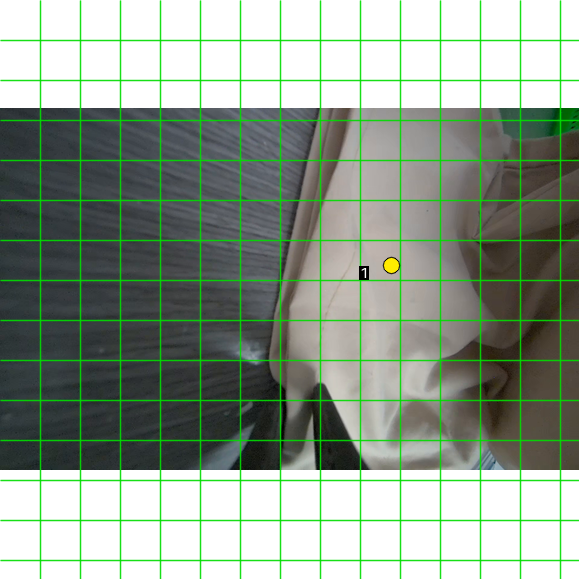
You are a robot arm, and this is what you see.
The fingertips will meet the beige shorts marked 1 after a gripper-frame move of 2.1 inches to the right, 1.8 inches up and 1.7 inches forward.
